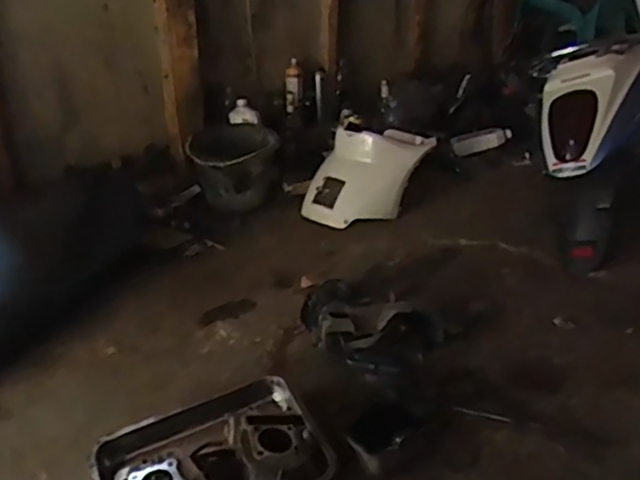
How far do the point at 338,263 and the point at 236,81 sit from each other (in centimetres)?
85.9

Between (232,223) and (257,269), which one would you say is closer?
(257,269)

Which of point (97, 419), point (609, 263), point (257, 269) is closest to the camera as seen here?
point (97, 419)

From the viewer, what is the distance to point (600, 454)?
1.008m

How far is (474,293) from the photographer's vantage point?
1.537m

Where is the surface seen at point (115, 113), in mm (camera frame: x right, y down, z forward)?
(-627, -390, 1973)

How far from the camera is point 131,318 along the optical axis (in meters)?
1.508

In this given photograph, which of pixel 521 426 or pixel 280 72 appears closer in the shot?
pixel 521 426

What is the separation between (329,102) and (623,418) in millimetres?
1726

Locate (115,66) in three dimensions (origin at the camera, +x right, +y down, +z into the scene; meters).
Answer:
(-0.610, -0.518, 1.920)

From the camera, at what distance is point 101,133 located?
6.465 feet

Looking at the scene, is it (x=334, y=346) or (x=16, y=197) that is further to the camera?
(x=16, y=197)

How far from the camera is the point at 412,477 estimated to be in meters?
0.965

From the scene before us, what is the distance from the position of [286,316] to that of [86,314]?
48.9 centimetres

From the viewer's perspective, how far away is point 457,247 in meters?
1.669

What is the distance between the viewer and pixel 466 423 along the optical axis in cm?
108.0

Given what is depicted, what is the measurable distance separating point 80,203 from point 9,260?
227mm

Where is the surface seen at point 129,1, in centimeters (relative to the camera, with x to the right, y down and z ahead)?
(-55.6, -69.6, 187.4)

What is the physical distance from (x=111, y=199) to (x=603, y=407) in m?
1.216

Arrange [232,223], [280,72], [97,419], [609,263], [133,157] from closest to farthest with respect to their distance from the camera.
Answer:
1. [97,419]
2. [609,263]
3. [232,223]
4. [133,157]
5. [280,72]

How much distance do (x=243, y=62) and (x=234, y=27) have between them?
0.112 metres

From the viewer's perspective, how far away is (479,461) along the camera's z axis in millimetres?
1014

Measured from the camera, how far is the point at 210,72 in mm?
2189
